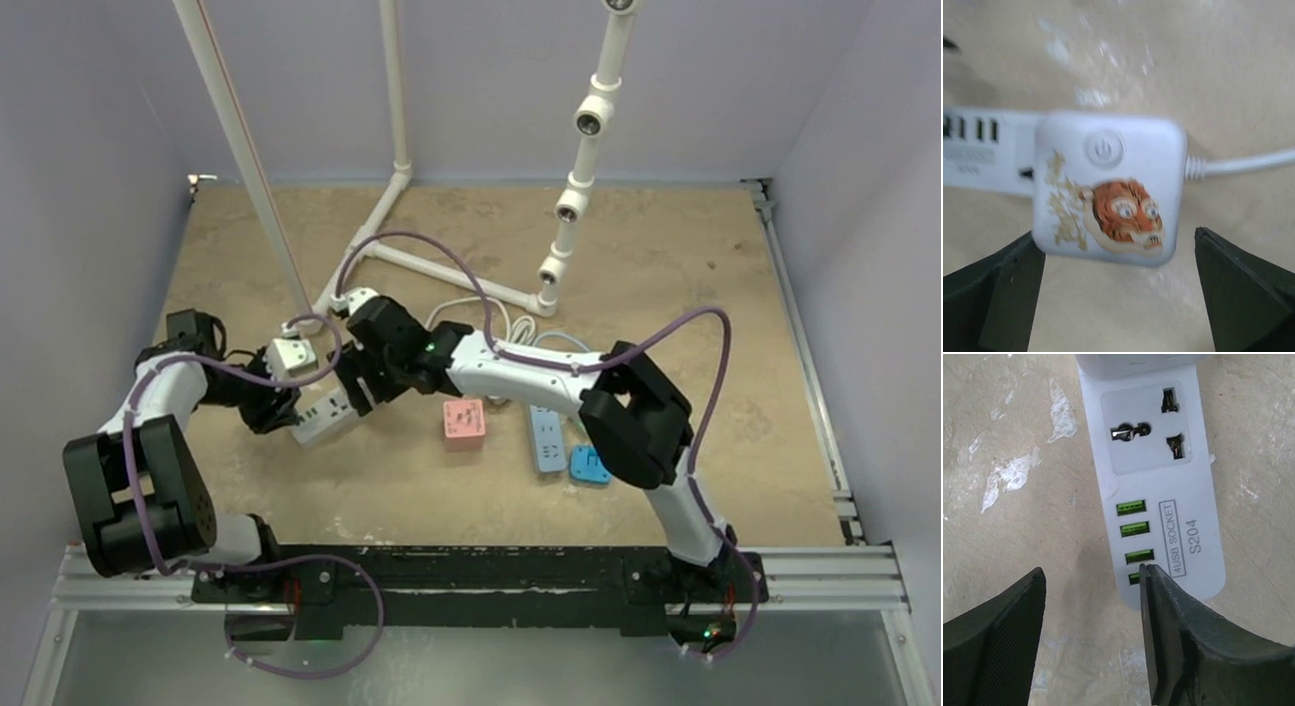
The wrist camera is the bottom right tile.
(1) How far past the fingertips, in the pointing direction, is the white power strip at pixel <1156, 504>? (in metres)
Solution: Close to 0.021 metres.
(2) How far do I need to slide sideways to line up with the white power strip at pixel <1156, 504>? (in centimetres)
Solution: Estimate: 2.5 centimetres right.
